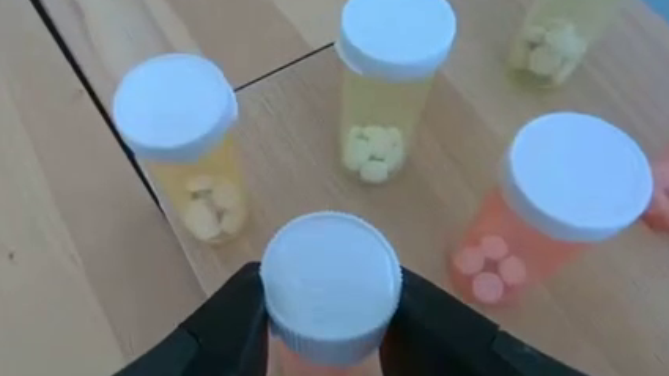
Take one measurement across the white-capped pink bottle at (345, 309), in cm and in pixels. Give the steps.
Physical span ≈ 2.2 cm
Endpoints: (268, 309), (395, 309)
Span in pixels = 395 - 268 = 127 px
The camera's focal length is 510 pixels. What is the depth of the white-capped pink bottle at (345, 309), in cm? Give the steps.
Depth = focal length * physical span / span in pixels = 510 * 2.2 / 127 = 8.8 cm
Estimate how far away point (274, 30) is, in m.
0.259
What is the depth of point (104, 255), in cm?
21.1
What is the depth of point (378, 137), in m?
0.151
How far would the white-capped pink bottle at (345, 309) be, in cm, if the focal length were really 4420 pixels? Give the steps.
Depth = focal length * physical span / span in pixels = 4420 * 2.2 / 127 = 76.6 cm
